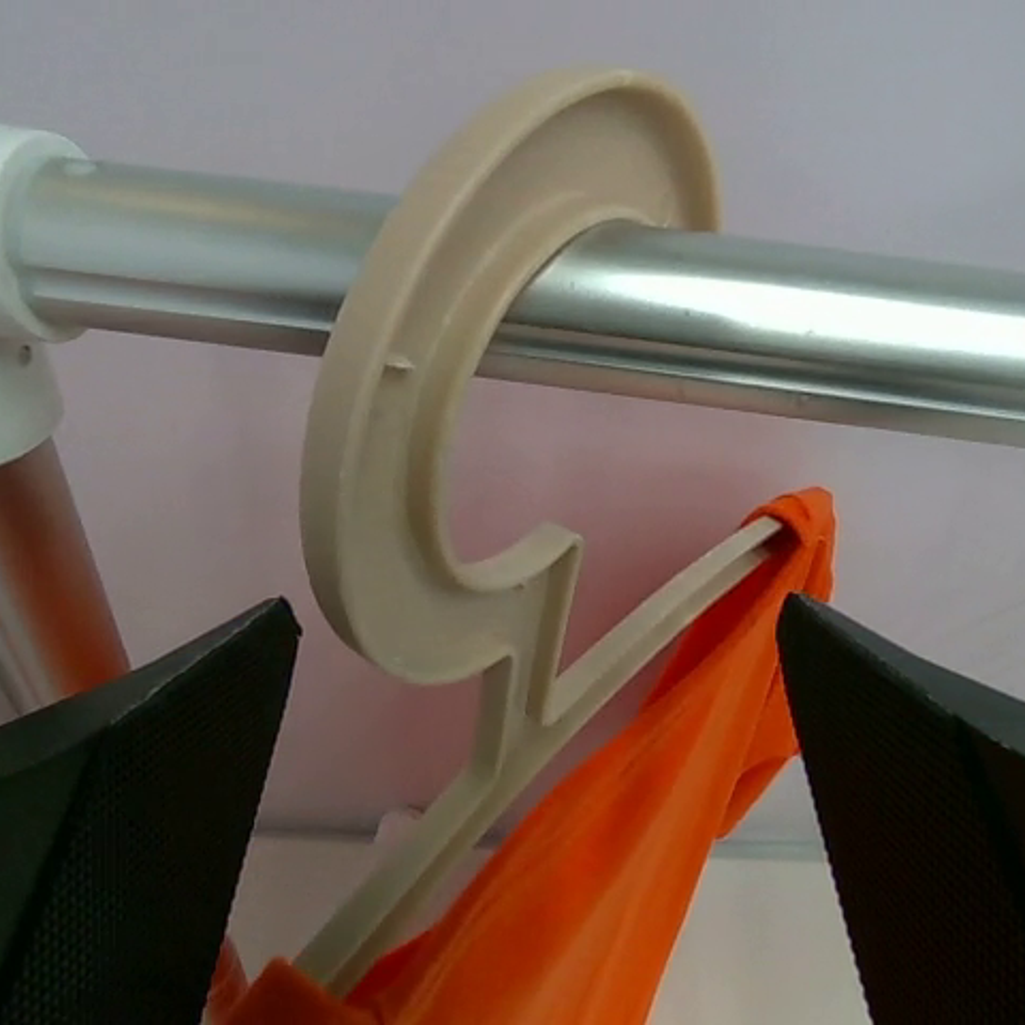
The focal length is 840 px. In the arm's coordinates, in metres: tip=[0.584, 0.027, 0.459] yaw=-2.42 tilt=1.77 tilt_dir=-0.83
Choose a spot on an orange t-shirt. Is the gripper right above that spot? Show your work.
Orange t-shirt: pixel (562, 929)
Where the gripper would land: (521, 828)
Gap right in the image ≈ 0.011 m
Gap up in the image ≈ -0.008 m
Image right, in the arm's axes = (cos(yaw), sin(yaw)) = (cos(-2.42), sin(-2.42)) = (-0.751, -0.661)
Image up, in the arm's axes = (-sin(yaw), cos(yaw)) = (0.661, -0.751)
Move = gap right × image right + gap up × image up = 0.011 × (-0.751, -0.661) + (-0.008) × (0.661, -0.751) = (-0.014, -0.001) m
Goal = tip + move = (0.584, 0.027) + (-0.014, -0.001) = (0.570, 0.026) m
Length of the move = √((-0.014)² + (-0.001)²) = 0.014 m
Lined up (within 0.02 m)? 0.014 < 0.02, so yes
